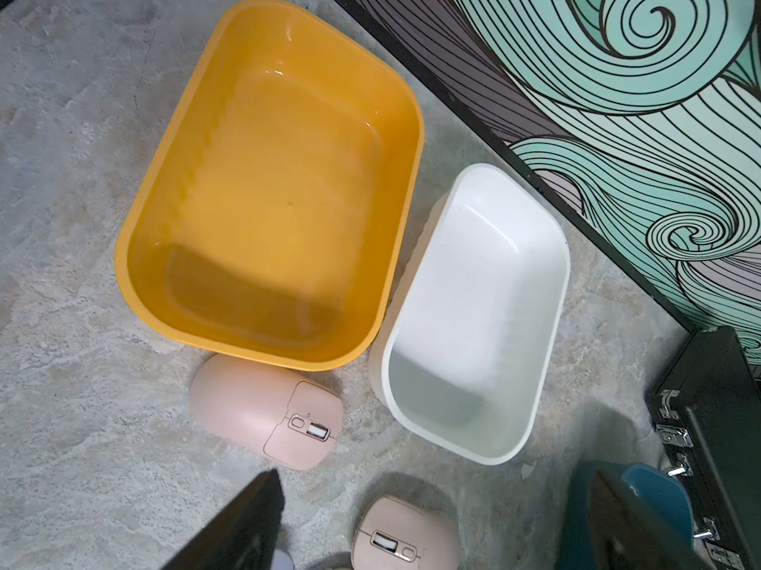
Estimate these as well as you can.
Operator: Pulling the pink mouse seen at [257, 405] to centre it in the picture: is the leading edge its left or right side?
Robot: right
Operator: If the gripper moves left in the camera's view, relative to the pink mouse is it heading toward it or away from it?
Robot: toward it
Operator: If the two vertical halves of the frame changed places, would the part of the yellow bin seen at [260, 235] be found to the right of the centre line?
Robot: yes
